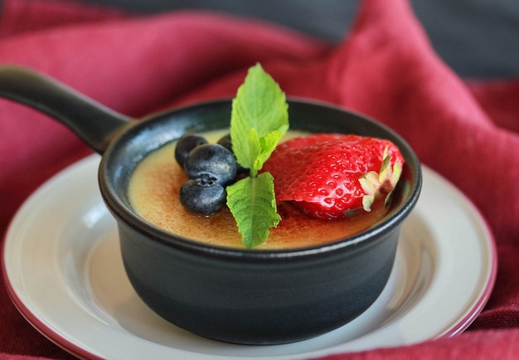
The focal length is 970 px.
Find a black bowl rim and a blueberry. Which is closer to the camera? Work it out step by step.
Black bowl rim: pixel (257, 254), depth: about 28.6 cm
Blueberry: pixel (211, 163), depth: about 32.7 cm
Comparison: 28.6 < 32.7
Closer to the camera: black bowl rim
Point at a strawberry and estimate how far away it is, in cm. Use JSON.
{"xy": [333, 172], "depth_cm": 32.4}
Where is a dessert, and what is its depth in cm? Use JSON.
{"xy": [264, 183], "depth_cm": 31.9}
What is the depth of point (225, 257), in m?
0.287
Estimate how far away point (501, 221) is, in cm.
39.1
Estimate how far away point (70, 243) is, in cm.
37.1
